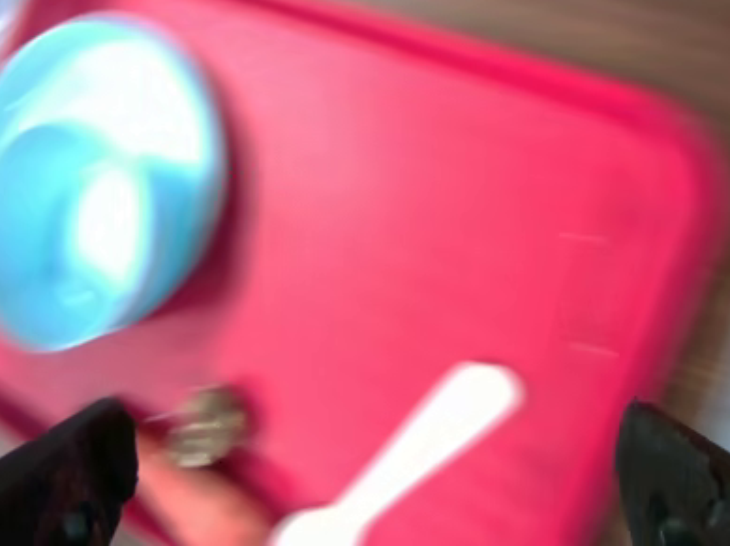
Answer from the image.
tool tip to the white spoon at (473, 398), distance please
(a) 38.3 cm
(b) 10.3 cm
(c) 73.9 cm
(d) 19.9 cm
(d)

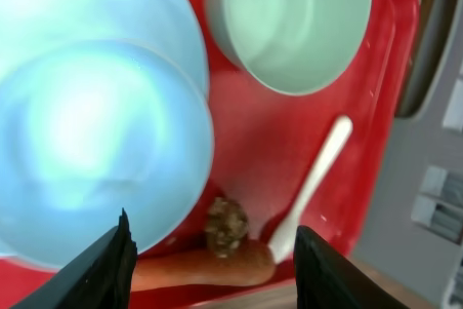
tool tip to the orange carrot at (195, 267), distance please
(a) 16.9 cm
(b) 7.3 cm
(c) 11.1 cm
(a)

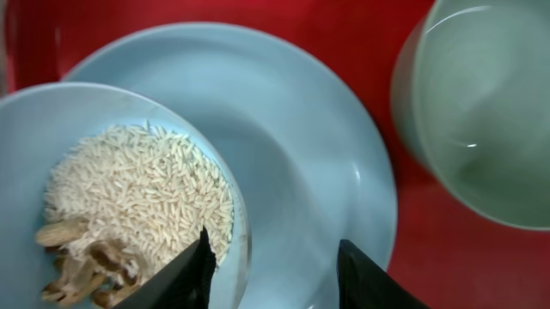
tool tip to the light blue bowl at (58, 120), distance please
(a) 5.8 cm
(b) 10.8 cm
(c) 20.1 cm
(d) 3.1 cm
(b)

